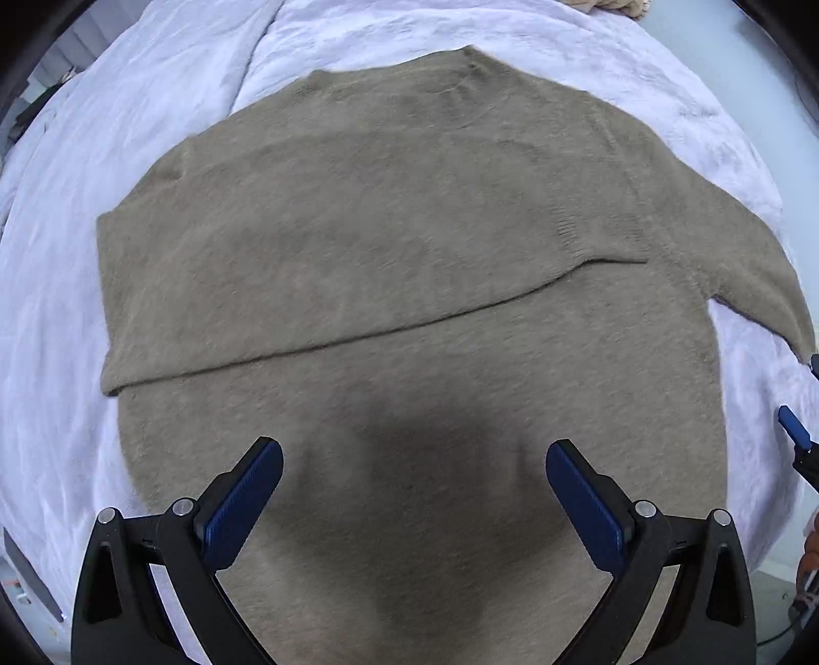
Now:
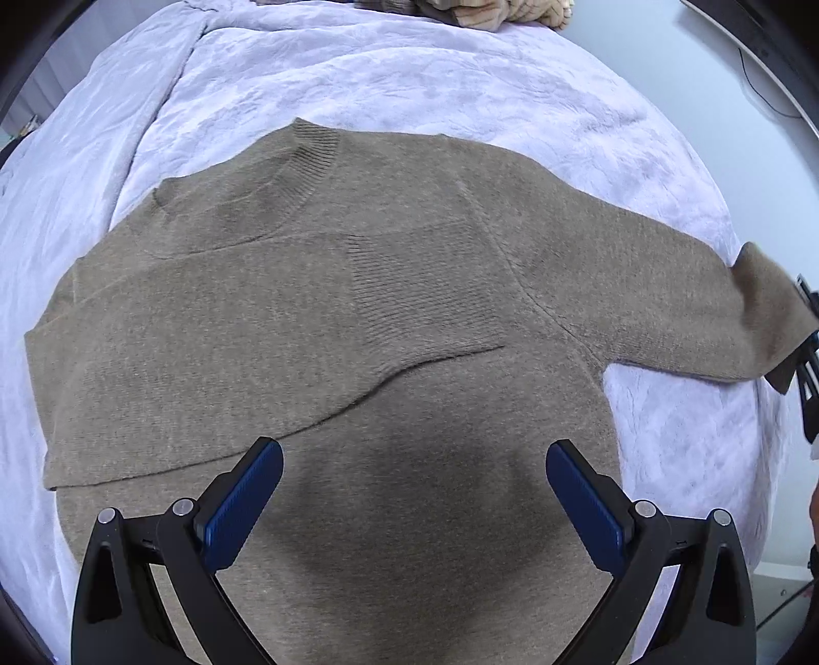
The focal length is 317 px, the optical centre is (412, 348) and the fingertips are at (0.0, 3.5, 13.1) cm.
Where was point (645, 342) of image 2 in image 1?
[734, 285]
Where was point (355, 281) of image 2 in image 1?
[547, 183]
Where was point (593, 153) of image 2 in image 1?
[686, 134]
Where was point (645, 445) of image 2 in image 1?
[734, 371]
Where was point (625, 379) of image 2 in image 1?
[719, 312]
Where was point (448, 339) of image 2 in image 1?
[616, 245]
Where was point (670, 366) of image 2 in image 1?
[747, 309]
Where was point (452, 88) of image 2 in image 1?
[582, 56]
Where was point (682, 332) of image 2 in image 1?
[756, 285]
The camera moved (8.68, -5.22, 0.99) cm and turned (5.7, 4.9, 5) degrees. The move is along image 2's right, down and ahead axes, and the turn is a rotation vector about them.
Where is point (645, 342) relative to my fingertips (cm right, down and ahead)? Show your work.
Same point in image 1: (734, 285)
Lens distortion: too large to triangulate
Depth ≈ 17.1 cm
Right of the camera ≈ 15.7 cm
Down from the camera ≈ -0.4 cm
From the fingertips = (right, down, depth) − fingertips = (15.7, -0.4, 17.1) − (0.0, 3.5, 13.1) = (15.7, -3.9, 4.0) cm
If I closed now, would that point be between the fingertips? no
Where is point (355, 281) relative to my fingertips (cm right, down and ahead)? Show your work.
Same point in image 1: (547, 183)
Lens distortion: too large to triangulate
Depth ≈ 16.2 cm
Right of the camera = (x − centre x) × depth ÷ focal length = (355 − 412) × 16.2 ÷ 317 = -2.9 cm
Down from the camera = (y − centre y) × depth ÷ focal length = (281 − 348) × 16.2 ÷ 317 = -3.4 cm
From the fingertips = (right, down, depth) − fingertips = (-2.9, -3.4, 16.2) − (0.0, 3.5, 13.1) = (-2.9, -6.9, 3.1) cm
If I closed now, would that point be between the fingertips? no
